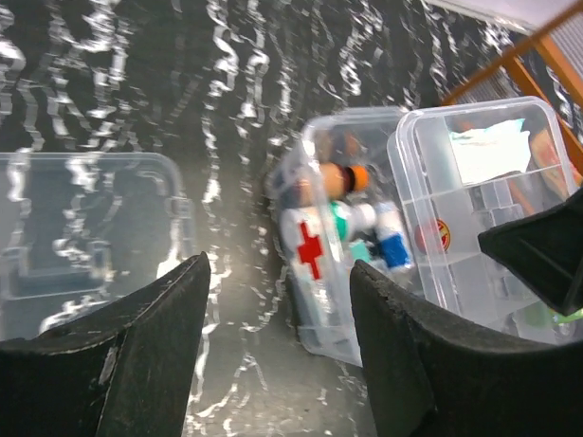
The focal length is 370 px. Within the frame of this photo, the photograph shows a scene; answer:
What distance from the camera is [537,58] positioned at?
26.26 inches

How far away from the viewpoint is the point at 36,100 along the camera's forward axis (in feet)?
1.15

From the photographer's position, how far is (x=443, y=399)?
63 mm

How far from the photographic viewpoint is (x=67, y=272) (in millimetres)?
326

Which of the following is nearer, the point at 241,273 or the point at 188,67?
the point at 241,273

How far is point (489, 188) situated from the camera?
10.94 inches

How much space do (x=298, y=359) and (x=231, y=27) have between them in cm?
39.5

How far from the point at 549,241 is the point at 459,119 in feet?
0.33

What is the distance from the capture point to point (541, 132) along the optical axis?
29.9 cm

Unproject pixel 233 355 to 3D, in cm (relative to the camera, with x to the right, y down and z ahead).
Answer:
(-5.7, 13.3, 36.1)

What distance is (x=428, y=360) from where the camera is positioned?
69mm

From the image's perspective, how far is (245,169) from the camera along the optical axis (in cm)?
41.2

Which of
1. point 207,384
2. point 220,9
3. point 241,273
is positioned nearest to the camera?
point 207,384

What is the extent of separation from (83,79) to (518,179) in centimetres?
41.3

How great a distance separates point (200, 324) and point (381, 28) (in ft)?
1.79

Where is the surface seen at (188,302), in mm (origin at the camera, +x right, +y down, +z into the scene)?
(-33, 27, 118)

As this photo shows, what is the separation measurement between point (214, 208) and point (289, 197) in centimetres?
8.0

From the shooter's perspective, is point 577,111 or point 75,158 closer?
point 75,158

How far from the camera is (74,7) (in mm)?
387

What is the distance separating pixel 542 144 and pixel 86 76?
1.403 feet

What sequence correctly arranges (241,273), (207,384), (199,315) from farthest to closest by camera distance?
(241,273)
(207,384)
(199,315)

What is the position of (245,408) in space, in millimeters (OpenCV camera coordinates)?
(-44, 182, 353)

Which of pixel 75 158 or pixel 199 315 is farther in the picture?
pixel 75 158
